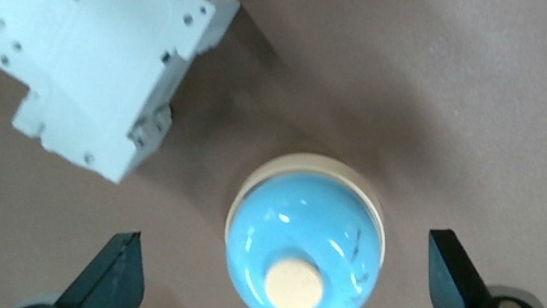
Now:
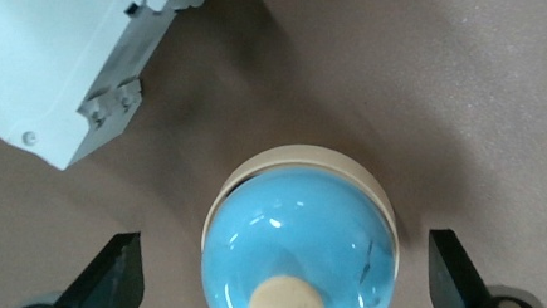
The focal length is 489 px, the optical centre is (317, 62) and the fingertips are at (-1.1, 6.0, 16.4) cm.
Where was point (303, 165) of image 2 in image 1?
[305, 171]
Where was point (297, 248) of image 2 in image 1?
[302, 238]
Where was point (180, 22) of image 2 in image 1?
[200, 58]
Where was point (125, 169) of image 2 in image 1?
[162, 175]
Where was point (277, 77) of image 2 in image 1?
[281, 96]
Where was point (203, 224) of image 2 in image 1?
[225, 220]
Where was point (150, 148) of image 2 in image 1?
[180, 159]
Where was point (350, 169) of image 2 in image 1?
[343, 172]
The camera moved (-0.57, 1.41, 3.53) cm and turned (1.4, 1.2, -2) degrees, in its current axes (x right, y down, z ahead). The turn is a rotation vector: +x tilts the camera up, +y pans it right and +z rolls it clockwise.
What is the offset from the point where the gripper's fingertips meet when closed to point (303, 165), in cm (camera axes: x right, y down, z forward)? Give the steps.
Match in image 1: (305, 171)
Lens distortion: small
Corrected for the turn = (305, 171) rotated by (-1.4, -1.2, 2) degrees = (291, 183)
Parallax in y = 183 − 165 = 18 px
Pixels from centre = 183 − 62 = 121 px
Depth = (focal length × move down − pixels from centre × move ahead) / parallax = (489 × 1.41 − 121 × 3.53) / 18 = (689.49 − 427.13) / 18 = 262.36 / 18 = 14.6 cm
Right of the camera = (x − centre x) × depth / focal length = (303 − 317) × 14.6 / 489 = -0.4 cm
Down from the camera = (y − centre y) × depth / focal length = (165 − 62) × 14.6 / 489 = 3.1 cm
Offset = (right, down, depth) − fingertips = (-0.4, 3.1, 14.6) − (-1.1, 6.0, 16.4) = (0.7, -2.9, -1.8) cm
Between the fingers? no
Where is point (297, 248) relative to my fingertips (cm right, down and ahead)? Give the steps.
Match in image 1: (302, 238)
Lens distortion: small
Corrected for the turn = (302, 238) rotated by (-1.4, -1.2, 2) degrees = (285, 251)
Parallax in x = 285 − 297 = -12 px
Pixels from centre = 285 − 317 = -32 px
Depth = (focal length × move right − pixels from centre × move ahead) / parallax = (489 × (-0.57) − (-32) × 3.53) / (-12) = (-278.73 − (-112.96)) / (-12) = -165.77 / (-12) = 13.8 cm
Right of the camera = (x − centre x) × depth / focal length = (297 − 317) × 13.8 / 489 = -0.6 cm
Down from the camera = (y − centre y) × depth / focal length = (248 − 62) × 13.8 / 489 = 5.2 cm
Offset = (right, down, depth) − fingertips = (-0.6, 5.2, 13.8) − (-1.1, 6.0, 16.4) = (0.5, -0.8, -2.6) cm
Between the fingers? yes
